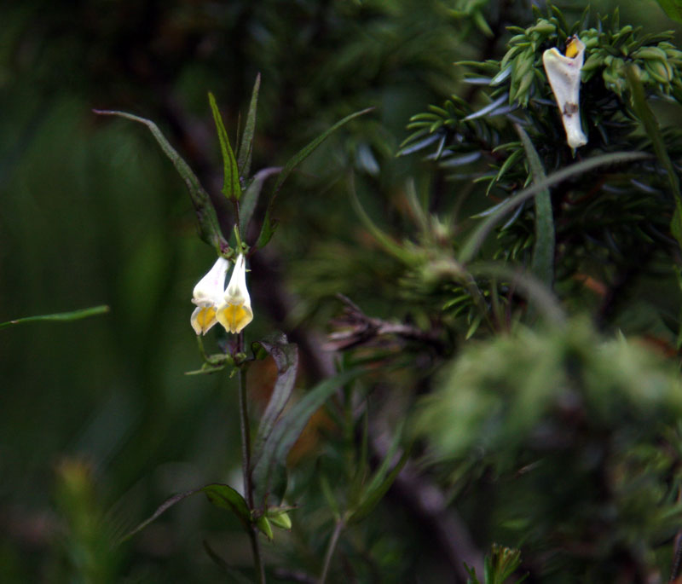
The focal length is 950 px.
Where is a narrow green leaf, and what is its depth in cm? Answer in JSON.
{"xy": [535, 189], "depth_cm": 14.1}
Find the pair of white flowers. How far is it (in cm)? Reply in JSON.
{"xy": [222, 298], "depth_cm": 15.4}
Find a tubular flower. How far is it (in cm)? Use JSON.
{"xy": [567, 87], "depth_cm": 15.8}
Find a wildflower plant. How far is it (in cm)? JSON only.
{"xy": [236, 360], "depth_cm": 15.4}
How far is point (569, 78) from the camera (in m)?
0.16
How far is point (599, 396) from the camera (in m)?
0.12
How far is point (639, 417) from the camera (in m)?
0.12
